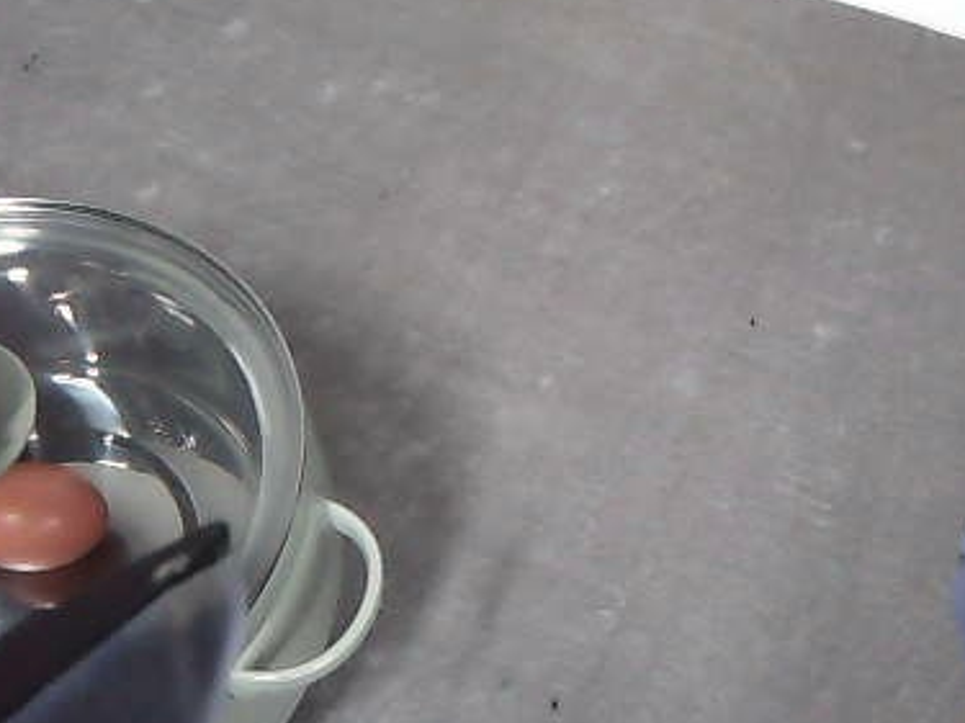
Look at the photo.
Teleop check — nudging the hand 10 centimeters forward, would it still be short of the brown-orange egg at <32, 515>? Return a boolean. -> True
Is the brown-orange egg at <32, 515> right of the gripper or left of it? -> Left.
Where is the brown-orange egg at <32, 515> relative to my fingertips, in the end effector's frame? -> Left by 21.8 centimeters, then down by 15.6 centimeters, then forward by 27.5 centimeters.
